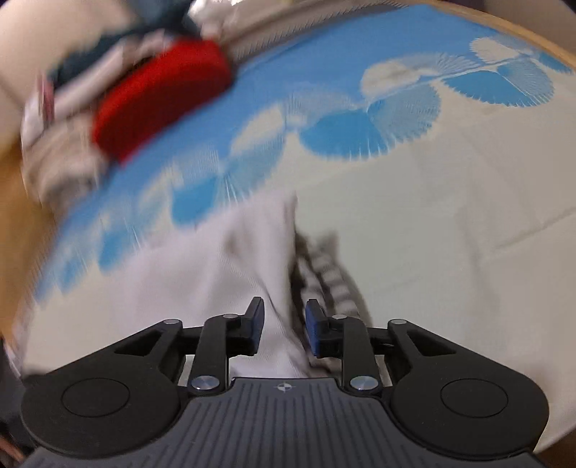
Question: What depth would a depth sensor at the camera report for the cream-and-blue patterned bedspread seen at 449,215?
Answer: 0.249 m

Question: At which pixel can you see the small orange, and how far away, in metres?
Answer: no small orange visible

